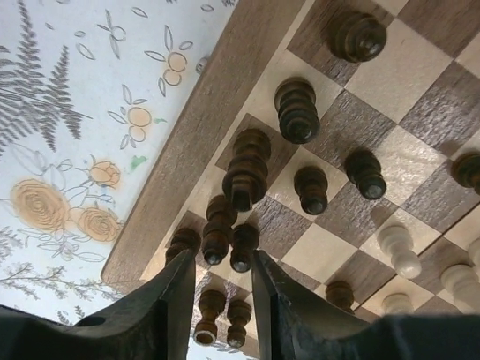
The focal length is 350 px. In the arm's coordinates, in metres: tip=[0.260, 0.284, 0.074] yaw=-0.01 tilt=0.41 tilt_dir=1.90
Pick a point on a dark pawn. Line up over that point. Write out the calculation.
Dark pawn: at (473, 171)
Going straight down, the gripper lands at: (221, 258)
Offset right in the image ≈ 0.105 m
Offset up in the image ≈ 0.034 m
Image right, in the arm's axes = (cos(yaw), sin(yaw)) = (cos(-0.01), sin(-0.01)) = (1.000, -0.010)
Image up, in the arm's axes = (-sin(yaw), cos(yaw)) = (0.010, 1.000)
Move = offset right × image right + offset up × image up = 0.105 × (1.000, -0.010) + 0.034 × (0.010, 1.000) = (0.105, 0.033) m
New position = tip + move = (0.260, 0.284) + (0.105, 0.033) = (0.365, 0.317) m
Distance to move = √(0.105² + 0.033²) = 0.110 m
Lined up before moving (within 0.02 m)? 0.110 ≥ 0.02, so no
